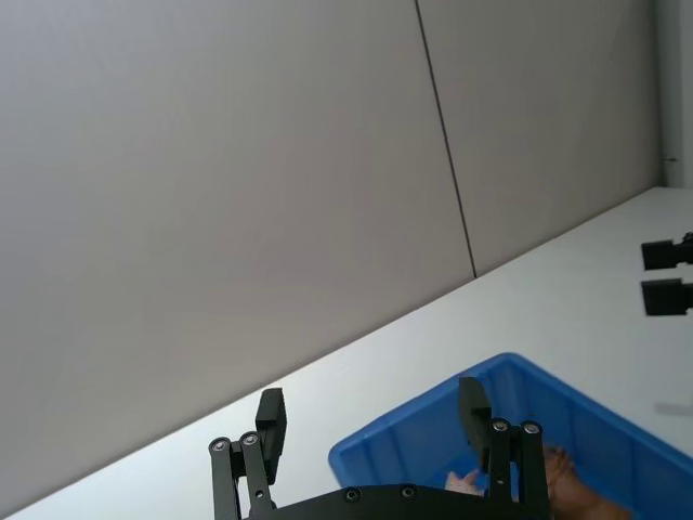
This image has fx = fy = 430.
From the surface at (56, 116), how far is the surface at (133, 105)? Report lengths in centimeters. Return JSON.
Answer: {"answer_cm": 7.0}
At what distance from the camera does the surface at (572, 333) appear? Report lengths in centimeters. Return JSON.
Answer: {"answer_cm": 47.5}
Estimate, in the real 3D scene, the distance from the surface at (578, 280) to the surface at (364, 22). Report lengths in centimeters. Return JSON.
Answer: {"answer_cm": 43.2}
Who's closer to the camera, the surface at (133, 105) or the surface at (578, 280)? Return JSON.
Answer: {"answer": "surface at (133, 105)"}
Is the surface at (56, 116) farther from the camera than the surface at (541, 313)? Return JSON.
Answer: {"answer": false}
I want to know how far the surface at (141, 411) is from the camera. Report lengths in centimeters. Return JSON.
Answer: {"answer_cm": 49.7}
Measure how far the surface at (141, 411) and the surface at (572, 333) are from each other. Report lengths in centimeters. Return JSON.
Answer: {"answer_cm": 50.4}
